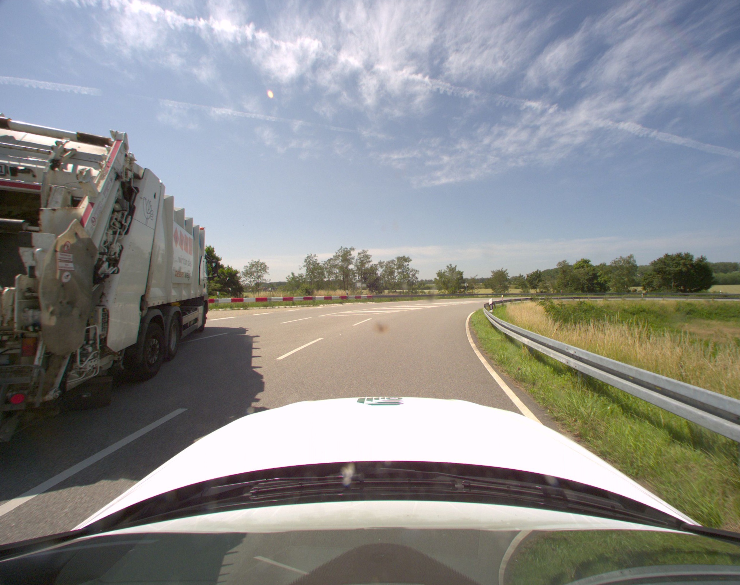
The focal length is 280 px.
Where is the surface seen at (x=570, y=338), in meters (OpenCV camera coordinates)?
(5.03, 1.14, 6.91)

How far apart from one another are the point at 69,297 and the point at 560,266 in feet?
253

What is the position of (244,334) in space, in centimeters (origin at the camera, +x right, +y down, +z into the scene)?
(-426, 140, 960)

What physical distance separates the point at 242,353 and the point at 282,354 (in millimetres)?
1078

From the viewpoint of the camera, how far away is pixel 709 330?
34.0 metres

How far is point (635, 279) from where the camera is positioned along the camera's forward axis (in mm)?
71267

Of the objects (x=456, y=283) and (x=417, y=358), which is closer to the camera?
(x=417, y=358)

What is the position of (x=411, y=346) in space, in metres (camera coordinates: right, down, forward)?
(1.17, 1.49, 7.87)

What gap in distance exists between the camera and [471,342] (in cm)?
856

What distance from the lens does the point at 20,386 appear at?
2.33m

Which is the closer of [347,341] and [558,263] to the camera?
[347,341]

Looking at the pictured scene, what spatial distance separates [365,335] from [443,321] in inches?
246

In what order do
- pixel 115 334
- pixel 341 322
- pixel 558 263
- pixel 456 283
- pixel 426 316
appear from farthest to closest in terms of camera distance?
pixel 558 263, pixel 456 283, pixel 426 316, pixel 341 322, pixel 115 334

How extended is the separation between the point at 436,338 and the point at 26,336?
867 centimetres

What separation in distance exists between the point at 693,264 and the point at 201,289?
89.7 metres

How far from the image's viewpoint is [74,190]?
3053 millimetres

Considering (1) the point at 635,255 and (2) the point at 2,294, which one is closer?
(2) the point at 2,294

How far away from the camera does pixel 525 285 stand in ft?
201

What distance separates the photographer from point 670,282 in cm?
6173

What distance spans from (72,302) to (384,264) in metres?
41.5

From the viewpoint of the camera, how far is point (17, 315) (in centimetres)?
235

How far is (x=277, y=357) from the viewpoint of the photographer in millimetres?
6308

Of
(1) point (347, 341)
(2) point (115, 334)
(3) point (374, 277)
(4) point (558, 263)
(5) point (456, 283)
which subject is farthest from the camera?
(4) point (558, 263)
